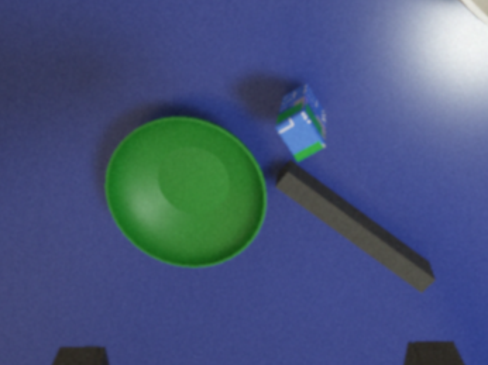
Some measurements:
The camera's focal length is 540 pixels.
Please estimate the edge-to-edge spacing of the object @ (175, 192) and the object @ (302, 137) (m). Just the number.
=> 0.030
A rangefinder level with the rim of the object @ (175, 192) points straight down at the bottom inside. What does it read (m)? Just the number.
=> 0.023
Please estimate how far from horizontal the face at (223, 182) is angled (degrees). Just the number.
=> 3
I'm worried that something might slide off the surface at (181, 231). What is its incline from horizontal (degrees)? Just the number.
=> 29
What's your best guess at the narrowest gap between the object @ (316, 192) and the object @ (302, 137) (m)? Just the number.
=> 0.024
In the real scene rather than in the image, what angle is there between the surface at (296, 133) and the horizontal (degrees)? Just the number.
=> 0
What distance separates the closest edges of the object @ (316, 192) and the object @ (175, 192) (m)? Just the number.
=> 0.005
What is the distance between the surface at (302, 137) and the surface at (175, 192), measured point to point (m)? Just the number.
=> 0.120
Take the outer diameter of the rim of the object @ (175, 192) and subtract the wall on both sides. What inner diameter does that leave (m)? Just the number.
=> 0.098
